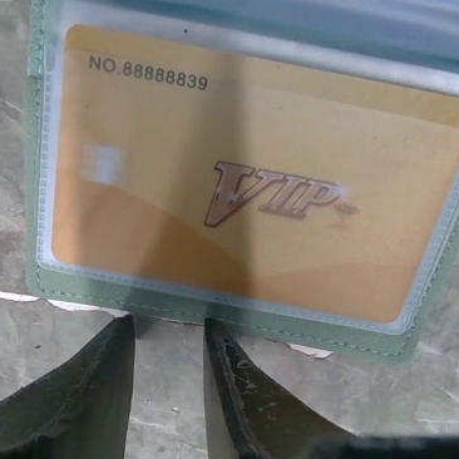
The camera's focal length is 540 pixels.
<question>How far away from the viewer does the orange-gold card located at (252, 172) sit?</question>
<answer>Around 11.9 cm.</answer>
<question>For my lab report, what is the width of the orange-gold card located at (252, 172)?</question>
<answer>Around 5.5 cm.</answer>
